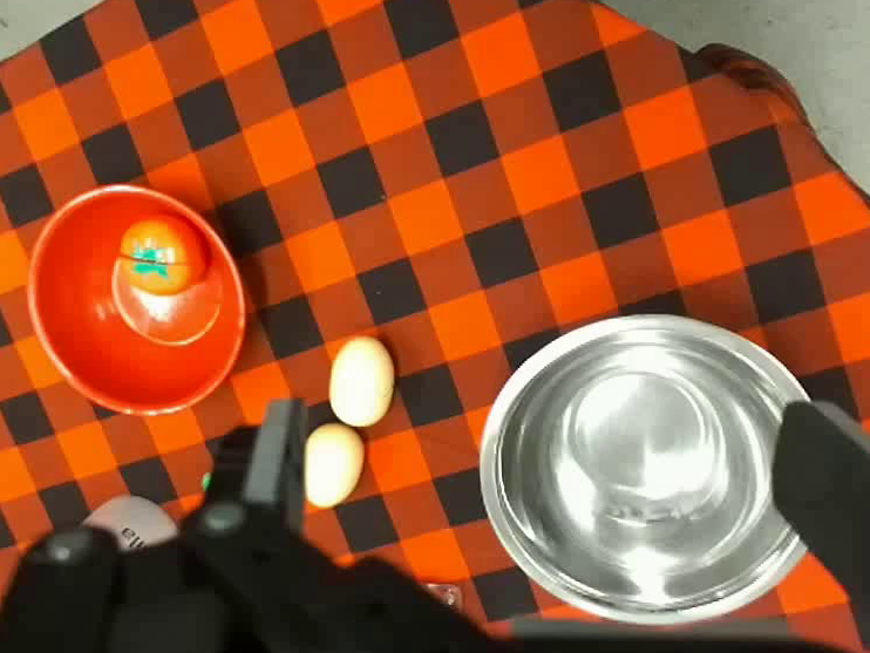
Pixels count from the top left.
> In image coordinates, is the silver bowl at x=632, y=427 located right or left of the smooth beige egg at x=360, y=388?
right
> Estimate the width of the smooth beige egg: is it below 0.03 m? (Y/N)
N
